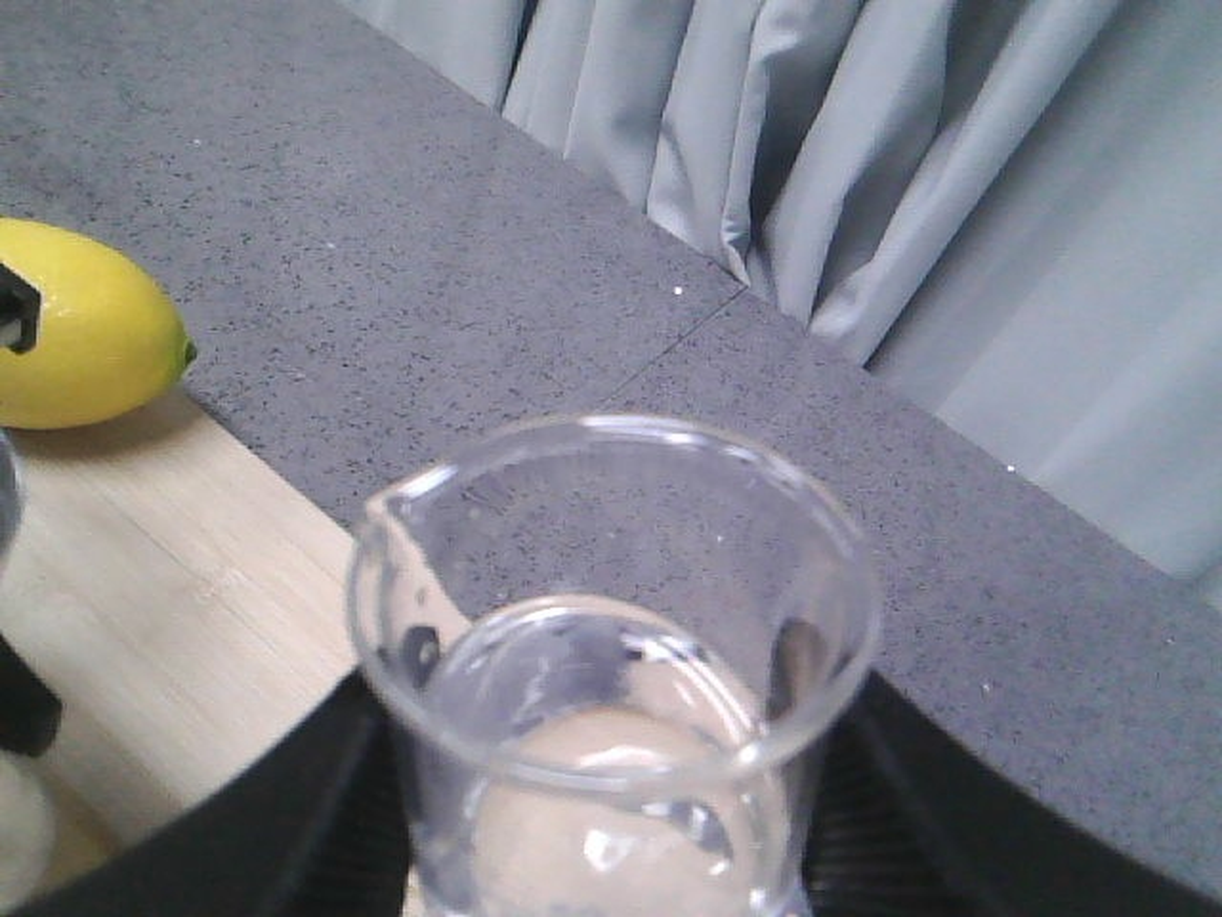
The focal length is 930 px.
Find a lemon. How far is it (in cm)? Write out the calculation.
Location: (111, 344)
Edges: (97, 241), (97, 421)
Span in pixels = 421 - 241 = 180 px
True span ≈ 5.6 cm
Depth = focal length × true span / span in pixels = 930 × 5.6 / 180 = 28.9 cm
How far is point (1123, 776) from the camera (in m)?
0.403
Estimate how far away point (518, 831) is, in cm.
9.2
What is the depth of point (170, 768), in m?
0.258
